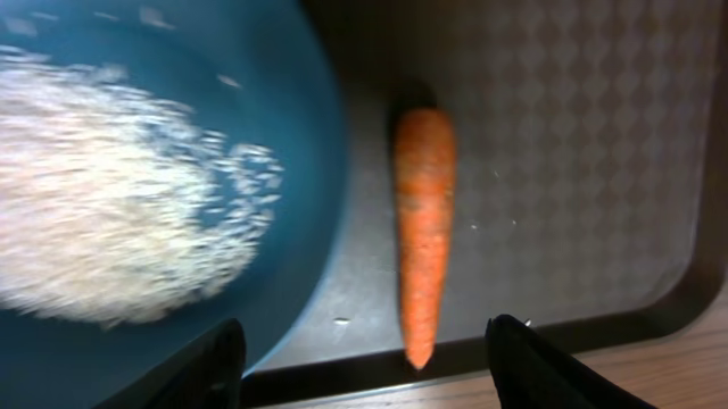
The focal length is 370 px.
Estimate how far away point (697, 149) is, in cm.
20.4
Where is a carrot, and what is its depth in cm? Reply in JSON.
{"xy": [423, 227], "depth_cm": 17.1}
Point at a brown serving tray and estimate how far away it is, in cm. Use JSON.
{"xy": [569, 170], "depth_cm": 19.9}
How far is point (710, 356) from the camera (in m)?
0.241
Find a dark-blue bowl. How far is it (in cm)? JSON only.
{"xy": [307, 170], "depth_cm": 16.1}
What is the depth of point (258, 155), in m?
0.173
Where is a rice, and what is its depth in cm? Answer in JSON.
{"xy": [102, 216], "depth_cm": 16.7}
